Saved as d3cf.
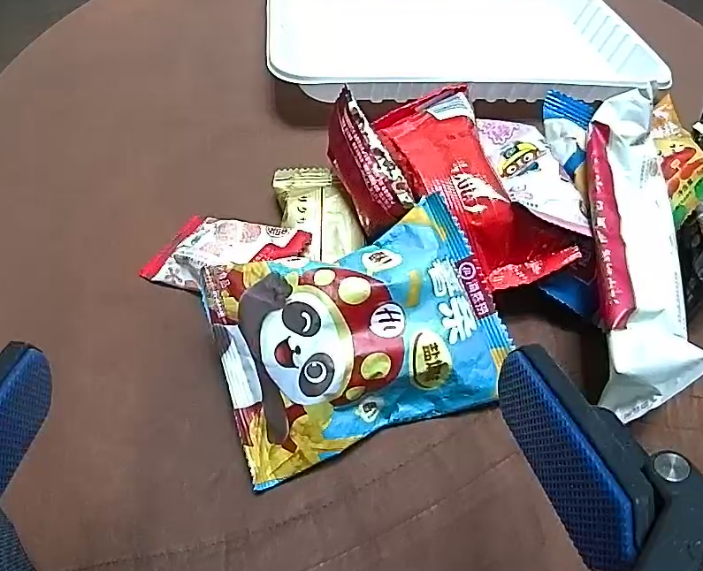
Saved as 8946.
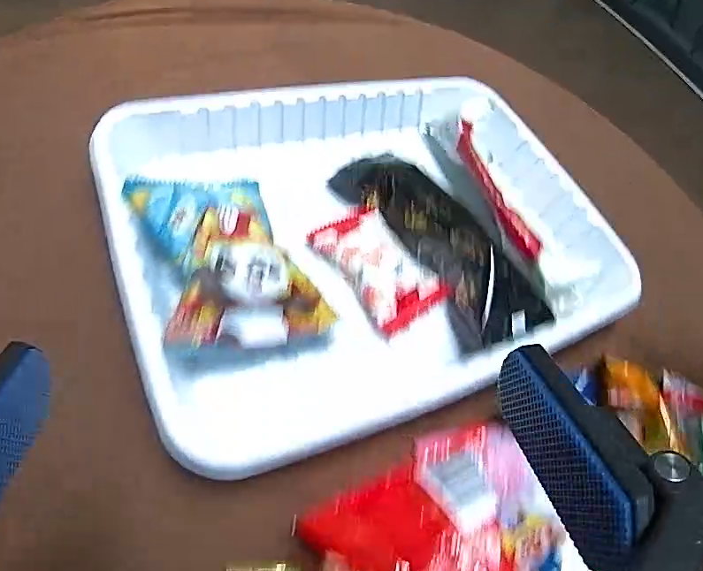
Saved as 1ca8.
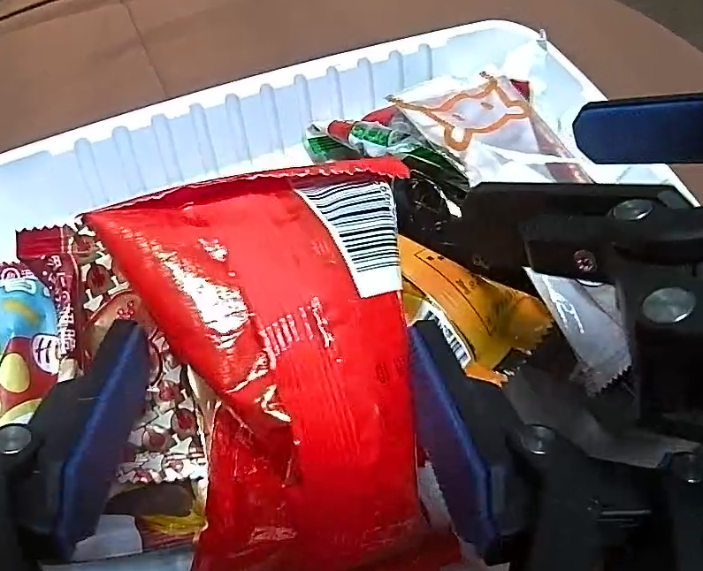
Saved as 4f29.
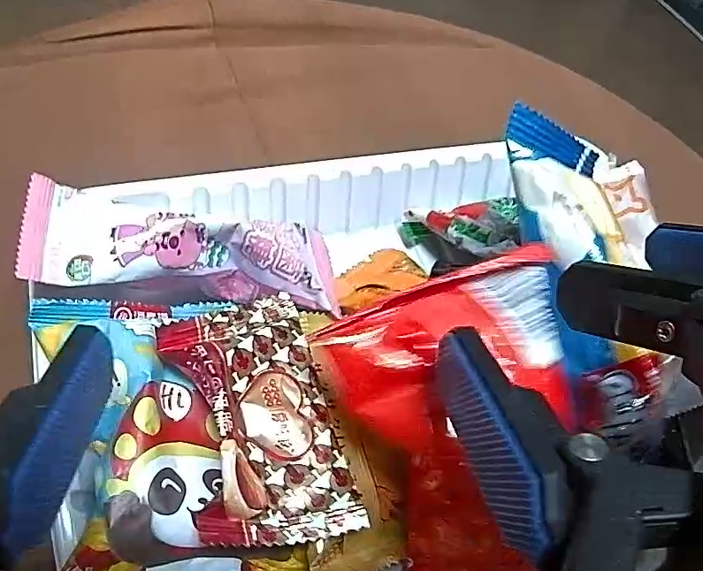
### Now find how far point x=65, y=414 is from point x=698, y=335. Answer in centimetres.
approximately 15.1cm

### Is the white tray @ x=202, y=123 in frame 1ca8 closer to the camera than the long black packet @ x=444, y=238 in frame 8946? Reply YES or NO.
YES

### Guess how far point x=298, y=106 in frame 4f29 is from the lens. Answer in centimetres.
approximately 28.8cm

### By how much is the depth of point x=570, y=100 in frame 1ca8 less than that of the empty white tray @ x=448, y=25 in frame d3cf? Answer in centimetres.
18.4cm

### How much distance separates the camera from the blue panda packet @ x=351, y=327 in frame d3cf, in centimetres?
approximately 20.5cm

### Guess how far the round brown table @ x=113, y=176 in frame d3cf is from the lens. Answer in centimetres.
approximately 30.4cm

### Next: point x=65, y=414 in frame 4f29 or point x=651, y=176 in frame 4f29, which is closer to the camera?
point x=65, y=414 in frame 4f29

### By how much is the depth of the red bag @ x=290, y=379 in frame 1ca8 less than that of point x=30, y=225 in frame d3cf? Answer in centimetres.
15.9cm

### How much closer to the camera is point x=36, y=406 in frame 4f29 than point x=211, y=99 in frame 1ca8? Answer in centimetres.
13.7cm

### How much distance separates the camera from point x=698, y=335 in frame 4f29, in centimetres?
approximately 12.8cm

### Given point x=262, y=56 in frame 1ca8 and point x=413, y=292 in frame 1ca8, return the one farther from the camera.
point x=262, y=56 in frame 1ca8

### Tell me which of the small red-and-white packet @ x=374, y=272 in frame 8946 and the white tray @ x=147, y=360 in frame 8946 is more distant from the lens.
the small red-and-white packet

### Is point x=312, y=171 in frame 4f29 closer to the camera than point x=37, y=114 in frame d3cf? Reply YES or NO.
YES

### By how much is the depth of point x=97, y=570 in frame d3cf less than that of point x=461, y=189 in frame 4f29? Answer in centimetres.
8.0cm

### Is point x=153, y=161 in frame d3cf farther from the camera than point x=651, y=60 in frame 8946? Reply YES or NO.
NO

